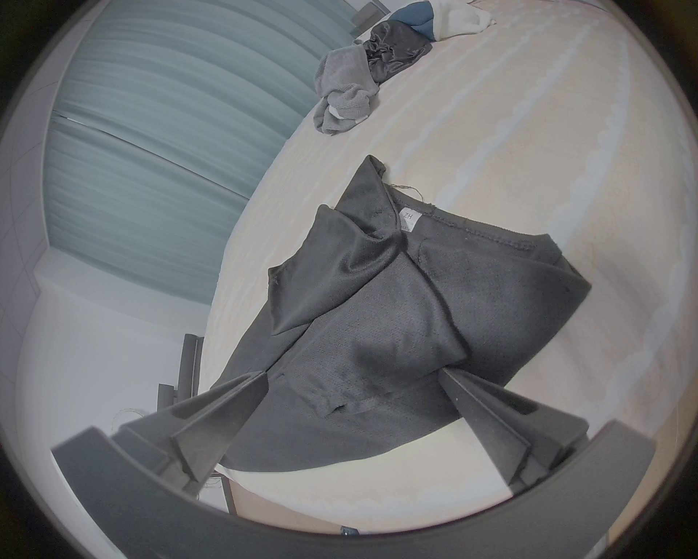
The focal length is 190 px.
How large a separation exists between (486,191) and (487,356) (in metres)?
0.101

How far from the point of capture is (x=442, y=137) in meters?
0.138

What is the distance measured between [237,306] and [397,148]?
1.514 ft

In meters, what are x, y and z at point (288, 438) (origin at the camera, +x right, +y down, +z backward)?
(-0.060, 0.157, -0.147)

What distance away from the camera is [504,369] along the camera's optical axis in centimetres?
6.6

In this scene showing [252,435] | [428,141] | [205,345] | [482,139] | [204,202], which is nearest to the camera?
[482,139]

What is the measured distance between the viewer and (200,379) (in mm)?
681

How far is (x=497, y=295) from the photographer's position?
0.247 ft

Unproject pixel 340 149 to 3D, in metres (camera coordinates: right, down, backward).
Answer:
(-0.015, -0.226, -0.287)

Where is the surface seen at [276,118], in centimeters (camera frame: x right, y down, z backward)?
(-51.5, -114.2, -102.9)

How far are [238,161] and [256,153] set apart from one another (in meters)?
0.150

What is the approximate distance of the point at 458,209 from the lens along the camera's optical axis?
0.114 m

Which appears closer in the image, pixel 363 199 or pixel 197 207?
pixel 363 199

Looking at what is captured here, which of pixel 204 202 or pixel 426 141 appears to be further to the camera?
pixel 204 202

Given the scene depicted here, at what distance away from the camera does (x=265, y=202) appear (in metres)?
0.596

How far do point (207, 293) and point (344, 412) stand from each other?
2606mm

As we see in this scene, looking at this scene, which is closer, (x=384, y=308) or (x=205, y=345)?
(x=384, y=308)

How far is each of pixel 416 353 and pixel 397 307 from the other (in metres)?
0.030

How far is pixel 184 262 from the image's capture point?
160.7cm

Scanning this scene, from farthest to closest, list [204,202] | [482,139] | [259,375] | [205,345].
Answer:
[204,202] > [205,345] > [482,139] > [259,375]

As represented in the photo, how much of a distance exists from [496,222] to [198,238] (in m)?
2.098

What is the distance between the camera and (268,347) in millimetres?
216

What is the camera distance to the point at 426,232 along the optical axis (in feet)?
0.417
